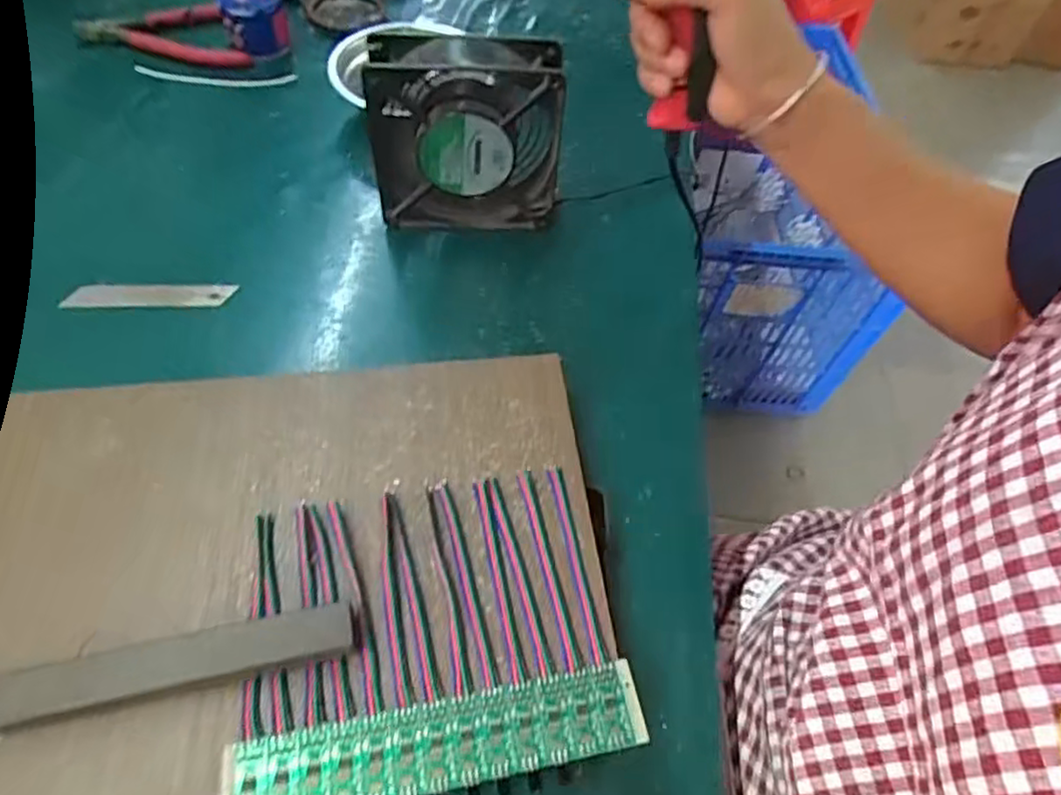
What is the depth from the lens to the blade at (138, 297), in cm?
43.3
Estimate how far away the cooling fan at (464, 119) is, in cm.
45.0
